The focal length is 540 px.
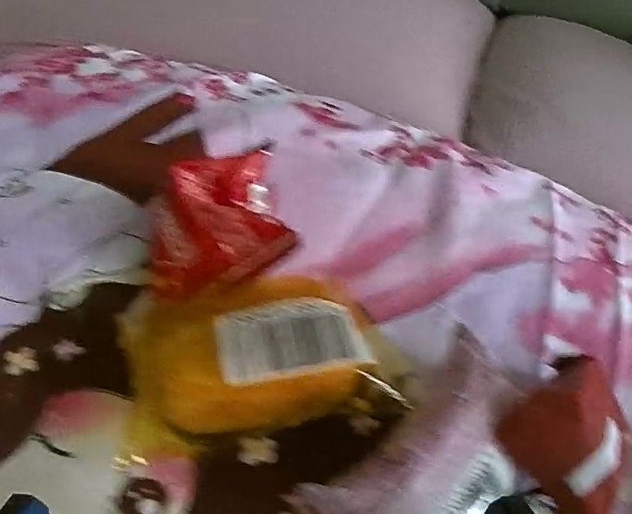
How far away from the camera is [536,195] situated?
0.331m

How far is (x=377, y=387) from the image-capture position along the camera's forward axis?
0.178 metres

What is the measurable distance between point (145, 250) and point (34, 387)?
8.2cm

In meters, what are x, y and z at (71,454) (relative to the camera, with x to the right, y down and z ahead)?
(-0.091, 0.071, 0.173)

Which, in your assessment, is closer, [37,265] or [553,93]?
[37,265]

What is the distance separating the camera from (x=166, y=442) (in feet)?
0.603

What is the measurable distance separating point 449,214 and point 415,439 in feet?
0.525

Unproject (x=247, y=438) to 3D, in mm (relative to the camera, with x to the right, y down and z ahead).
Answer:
(-25, 67, 190)

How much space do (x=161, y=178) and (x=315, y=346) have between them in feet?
0.492

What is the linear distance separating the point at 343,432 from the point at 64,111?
27.7 centimetres

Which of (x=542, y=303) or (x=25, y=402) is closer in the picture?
(x=25, y=402)

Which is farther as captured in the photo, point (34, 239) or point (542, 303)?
point (542, 303)

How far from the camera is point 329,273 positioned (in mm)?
254

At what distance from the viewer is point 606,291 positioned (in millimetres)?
275

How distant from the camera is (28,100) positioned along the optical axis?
13.14 inches

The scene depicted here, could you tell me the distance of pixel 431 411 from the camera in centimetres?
17.7

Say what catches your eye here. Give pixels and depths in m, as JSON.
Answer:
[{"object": "red packet", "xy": [218, 222], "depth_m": 0.209}, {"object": "pink packet", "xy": [431, 502], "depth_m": 0.150}, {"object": "red box", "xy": [571, 449], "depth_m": 0.158}, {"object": "orange packet", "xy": [266, 353], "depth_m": 0.167}]

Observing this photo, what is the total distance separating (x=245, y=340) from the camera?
16.9cm
